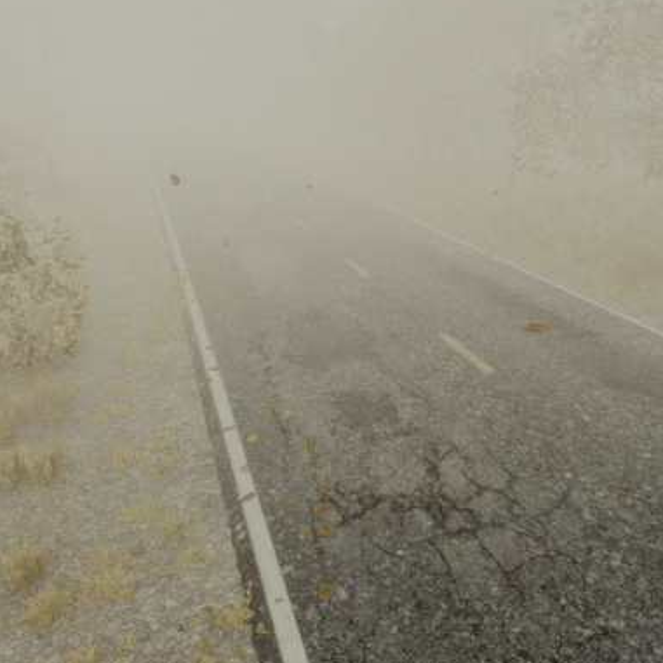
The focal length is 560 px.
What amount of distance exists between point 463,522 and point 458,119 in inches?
953

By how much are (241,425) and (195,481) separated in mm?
987

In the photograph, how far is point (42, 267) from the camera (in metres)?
8.70

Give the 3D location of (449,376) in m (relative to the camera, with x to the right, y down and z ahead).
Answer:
(1.68, 0.65, 7.66)

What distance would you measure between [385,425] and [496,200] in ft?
55.5

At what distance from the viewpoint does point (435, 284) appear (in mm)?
11468

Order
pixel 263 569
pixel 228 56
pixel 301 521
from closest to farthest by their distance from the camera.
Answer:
1. pixel 263 569
2. pixel 301 521
3. pixel 228 56

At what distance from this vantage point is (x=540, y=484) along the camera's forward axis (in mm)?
5402

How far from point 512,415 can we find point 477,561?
2.47 meters

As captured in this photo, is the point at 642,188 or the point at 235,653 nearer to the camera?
the point at 235,653

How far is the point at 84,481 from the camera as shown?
642cm

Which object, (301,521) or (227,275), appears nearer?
(301,521)

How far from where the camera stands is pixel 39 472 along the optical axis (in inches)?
251

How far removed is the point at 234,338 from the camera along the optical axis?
31.2 feet

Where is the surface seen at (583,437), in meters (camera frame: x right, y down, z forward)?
(2.92, 1.23, 6.10)

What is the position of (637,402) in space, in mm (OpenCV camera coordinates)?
(3951, 924, 6761)

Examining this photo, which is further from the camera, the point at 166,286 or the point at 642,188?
the point at 642,188

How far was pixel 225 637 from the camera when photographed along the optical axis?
4.33 meters

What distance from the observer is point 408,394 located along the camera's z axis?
7.29m

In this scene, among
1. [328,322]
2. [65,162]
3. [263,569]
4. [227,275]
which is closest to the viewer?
[263,569]

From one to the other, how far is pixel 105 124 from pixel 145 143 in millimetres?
32269
